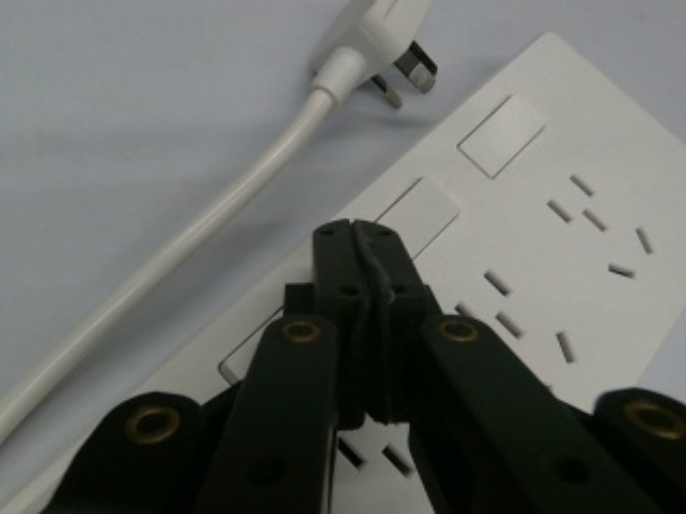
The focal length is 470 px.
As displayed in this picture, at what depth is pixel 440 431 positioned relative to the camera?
0.230ft

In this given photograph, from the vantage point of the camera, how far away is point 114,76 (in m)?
0.15

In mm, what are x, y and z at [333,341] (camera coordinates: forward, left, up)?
(70, 2, -13)

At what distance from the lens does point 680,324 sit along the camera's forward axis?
16.1 centimetres

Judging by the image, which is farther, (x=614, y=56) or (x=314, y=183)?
(x=614, y=56)

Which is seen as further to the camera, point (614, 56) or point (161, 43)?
point (614, 56)

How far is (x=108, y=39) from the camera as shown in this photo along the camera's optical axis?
151mm

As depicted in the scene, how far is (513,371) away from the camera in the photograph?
0.07 meters

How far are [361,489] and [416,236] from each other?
6.1 centimetres

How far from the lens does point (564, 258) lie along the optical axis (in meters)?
0.13

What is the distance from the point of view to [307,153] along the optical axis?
0.501ft

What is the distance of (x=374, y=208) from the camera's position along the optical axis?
122mm

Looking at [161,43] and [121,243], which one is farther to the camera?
[161,43]

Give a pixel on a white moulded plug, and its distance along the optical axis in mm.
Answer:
(367, 43), 135 mm

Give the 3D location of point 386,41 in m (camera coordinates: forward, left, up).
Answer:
(0.134, -0.012, 0.062)

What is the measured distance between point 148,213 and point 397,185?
73 mm

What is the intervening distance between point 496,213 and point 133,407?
104 mm

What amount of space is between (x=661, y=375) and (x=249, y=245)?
137mm
